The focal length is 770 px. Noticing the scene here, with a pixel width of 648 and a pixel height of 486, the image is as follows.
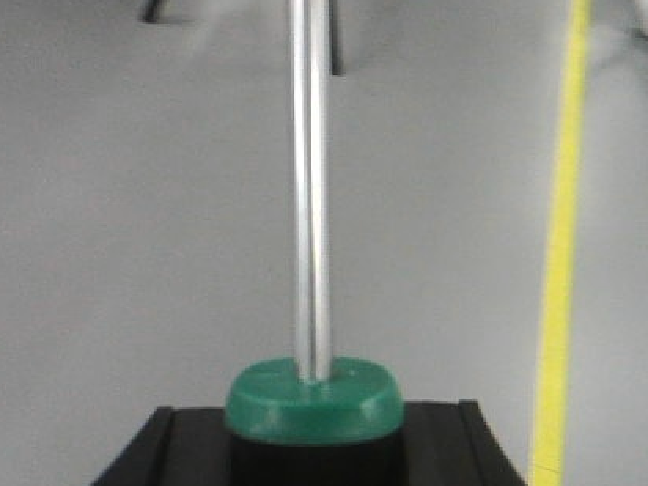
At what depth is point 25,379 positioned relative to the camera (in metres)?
1.34

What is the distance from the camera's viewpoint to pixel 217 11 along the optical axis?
7.408 feet

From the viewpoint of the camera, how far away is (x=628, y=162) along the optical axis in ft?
6.80

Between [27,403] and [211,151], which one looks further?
[211,151]

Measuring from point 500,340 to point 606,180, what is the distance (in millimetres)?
674

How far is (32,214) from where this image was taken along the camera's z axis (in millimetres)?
1604

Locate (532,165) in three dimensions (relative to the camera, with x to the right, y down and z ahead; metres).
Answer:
(0.532, -0.196, 1.985)

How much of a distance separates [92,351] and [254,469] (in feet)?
4.50

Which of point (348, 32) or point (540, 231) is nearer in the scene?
point (540, 231)

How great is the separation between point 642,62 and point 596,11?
0.28 meters

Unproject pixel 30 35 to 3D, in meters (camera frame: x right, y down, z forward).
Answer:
(-0.763, -0.541, 2.040)

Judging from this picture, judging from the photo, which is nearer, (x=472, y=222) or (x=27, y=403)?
(x=27, y=403)

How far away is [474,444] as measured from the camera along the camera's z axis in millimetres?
105

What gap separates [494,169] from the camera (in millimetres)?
1947

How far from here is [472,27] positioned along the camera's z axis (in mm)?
2409

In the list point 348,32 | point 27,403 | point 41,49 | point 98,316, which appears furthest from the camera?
point 348,32

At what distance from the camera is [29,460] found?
4.055 feet

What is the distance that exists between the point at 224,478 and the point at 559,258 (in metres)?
1.75

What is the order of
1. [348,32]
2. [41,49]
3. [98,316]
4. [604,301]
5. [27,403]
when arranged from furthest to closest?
1. [348,32]
2. [41,49]
3. [604,301]
4. [98,316]
5. [27,403]

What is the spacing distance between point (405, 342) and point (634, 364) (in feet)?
1.57

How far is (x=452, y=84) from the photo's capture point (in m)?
2.18

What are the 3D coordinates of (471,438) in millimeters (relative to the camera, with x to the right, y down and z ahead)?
(20, 27, 107)
